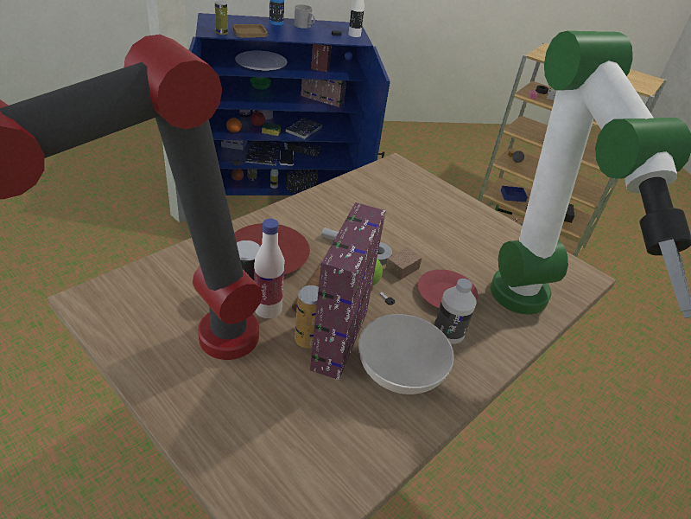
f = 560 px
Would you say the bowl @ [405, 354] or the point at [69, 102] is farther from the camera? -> the bowl @ [405, 354]
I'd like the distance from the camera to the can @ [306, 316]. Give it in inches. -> ~42.4 inches
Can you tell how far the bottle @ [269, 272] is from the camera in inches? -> ~43.7 inches
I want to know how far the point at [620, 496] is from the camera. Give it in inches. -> ~74.2 inches
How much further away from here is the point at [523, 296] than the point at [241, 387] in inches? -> ~9.2 inches
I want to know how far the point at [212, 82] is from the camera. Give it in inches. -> ~28.8 inches
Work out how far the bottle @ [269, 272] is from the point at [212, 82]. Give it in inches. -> ~18.0 inches
